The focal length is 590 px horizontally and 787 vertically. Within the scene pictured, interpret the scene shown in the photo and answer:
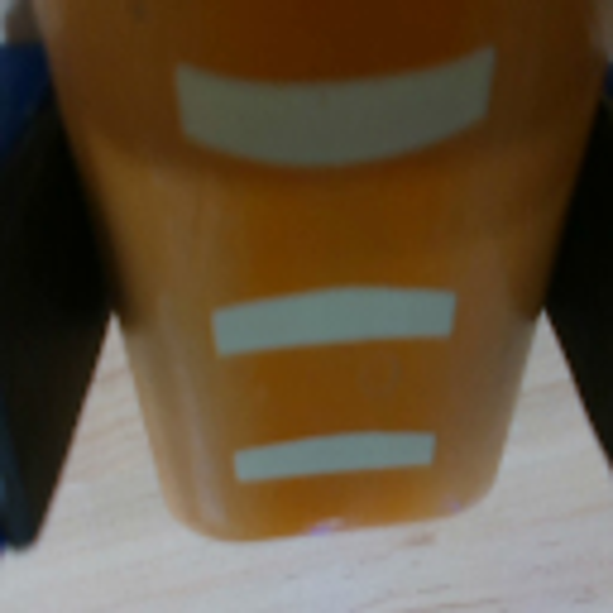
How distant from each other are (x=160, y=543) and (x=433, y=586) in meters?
0.062

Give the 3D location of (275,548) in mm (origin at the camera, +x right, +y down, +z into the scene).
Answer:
(-7, 38, 123)

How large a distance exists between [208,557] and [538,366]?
7.1 centimetres

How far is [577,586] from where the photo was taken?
0.141 meters

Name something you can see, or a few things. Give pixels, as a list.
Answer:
- toast (323, 265)

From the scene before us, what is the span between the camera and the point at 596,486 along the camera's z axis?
11.8 cm

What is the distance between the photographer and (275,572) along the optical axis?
0.421ft

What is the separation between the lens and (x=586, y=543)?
131 millimetres

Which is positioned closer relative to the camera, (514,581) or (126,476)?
(126,476)

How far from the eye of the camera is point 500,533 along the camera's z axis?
0.413 ft

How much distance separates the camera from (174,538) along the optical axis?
118mm

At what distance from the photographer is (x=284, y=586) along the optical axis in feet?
0.433

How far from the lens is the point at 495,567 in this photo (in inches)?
5.27

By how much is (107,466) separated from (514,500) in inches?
3.08

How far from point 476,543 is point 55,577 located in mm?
88

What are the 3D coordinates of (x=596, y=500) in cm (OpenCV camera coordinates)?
(5.9, 3.0, 12.1)
